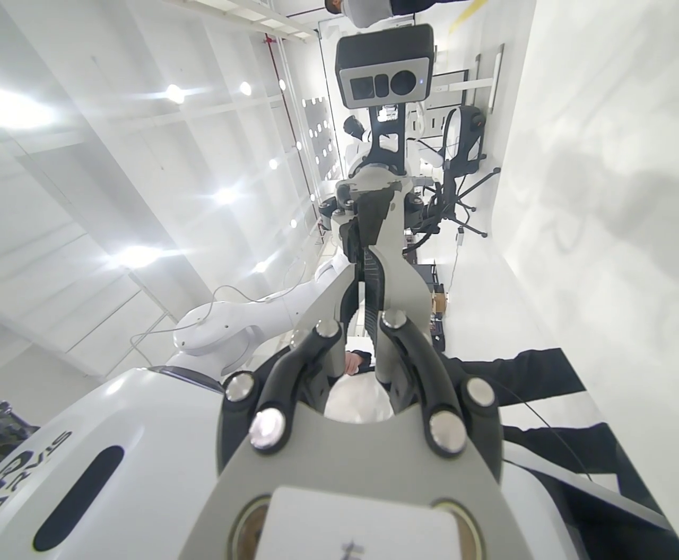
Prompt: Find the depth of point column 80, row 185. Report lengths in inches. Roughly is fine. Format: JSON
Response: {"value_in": 123}

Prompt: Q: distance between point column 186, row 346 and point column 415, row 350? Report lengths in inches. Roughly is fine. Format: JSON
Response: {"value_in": 19}

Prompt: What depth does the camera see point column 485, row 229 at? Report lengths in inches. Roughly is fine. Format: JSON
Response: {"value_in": 100}

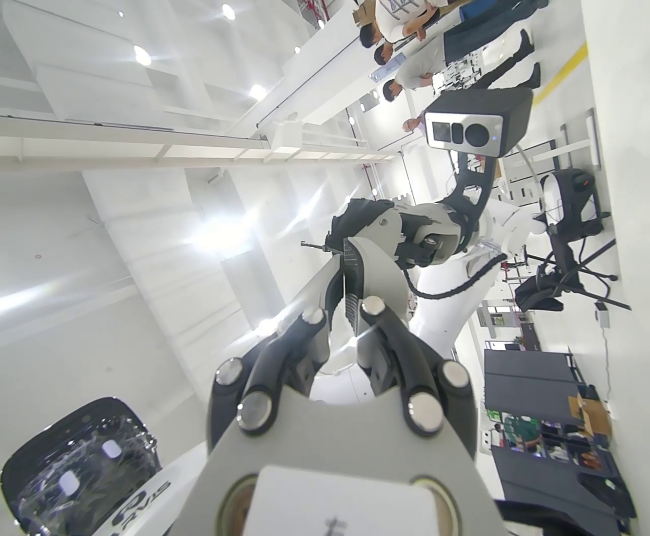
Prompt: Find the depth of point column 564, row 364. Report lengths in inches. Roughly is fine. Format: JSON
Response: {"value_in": 147}

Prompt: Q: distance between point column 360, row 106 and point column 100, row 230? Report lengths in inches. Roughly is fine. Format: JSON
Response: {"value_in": 264}

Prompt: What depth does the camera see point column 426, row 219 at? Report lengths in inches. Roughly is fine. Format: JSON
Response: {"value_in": 8}

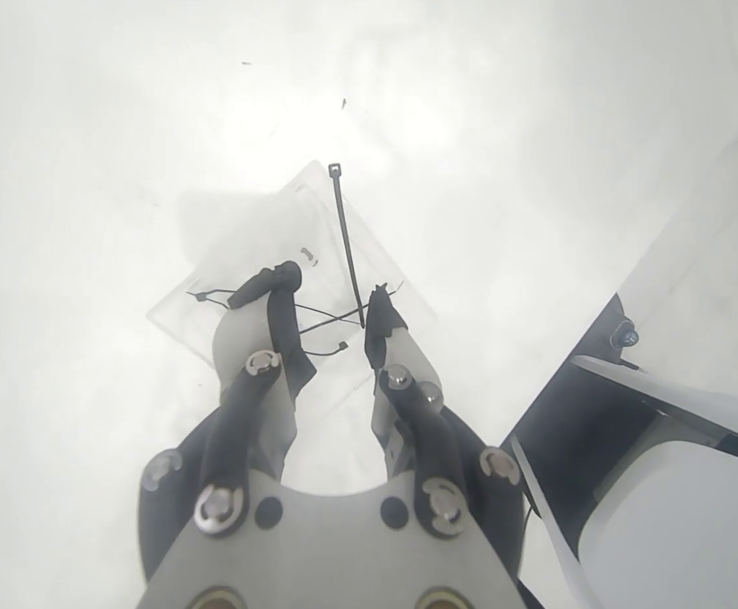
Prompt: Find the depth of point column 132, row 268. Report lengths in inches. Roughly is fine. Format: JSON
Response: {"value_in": 6}

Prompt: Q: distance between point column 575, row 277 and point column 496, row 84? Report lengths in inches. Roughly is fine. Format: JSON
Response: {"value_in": 5}

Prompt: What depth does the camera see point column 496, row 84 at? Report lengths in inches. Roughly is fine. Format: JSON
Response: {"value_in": 7}

